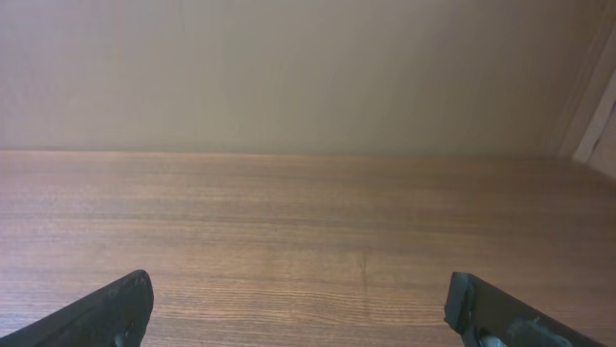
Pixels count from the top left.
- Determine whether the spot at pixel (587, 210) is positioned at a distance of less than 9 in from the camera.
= no
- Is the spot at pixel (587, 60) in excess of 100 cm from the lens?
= no
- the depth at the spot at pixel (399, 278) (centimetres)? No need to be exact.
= 34
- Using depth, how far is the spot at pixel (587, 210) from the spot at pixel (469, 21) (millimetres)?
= 356
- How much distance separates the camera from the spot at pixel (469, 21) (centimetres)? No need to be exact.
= 54
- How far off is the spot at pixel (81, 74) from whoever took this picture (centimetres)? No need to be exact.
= 58
